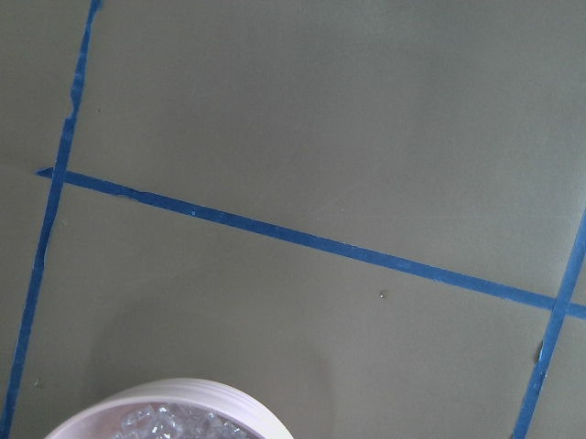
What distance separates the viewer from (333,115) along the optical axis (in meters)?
0.32

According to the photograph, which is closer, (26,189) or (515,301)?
(515,301)

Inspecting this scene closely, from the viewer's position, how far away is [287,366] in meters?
0.33

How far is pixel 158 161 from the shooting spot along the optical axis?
0.33 metres

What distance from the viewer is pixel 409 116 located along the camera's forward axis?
314mm

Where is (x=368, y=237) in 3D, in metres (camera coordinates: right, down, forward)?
(0.057, 0.015, 0.322)

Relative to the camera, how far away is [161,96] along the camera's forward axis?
0.33 metres

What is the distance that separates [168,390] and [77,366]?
135mm

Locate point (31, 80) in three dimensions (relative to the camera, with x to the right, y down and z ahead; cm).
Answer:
(-20.7, -10.9, 33.3)

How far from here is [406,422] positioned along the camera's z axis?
32.9 cm

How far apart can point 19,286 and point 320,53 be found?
30.4cm

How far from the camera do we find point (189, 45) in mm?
323

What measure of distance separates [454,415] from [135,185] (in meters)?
0.31

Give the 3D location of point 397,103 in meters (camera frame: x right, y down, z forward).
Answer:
(0.077, -0.085, 0.315)

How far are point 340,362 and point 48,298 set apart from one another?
0.24m

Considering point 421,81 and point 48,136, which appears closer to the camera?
point 421,81

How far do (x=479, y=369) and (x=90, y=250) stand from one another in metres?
0.32

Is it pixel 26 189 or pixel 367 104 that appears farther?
pixel 26 189

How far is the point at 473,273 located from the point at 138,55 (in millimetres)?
305

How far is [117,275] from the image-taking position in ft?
1.11

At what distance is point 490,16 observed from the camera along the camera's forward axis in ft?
1.00
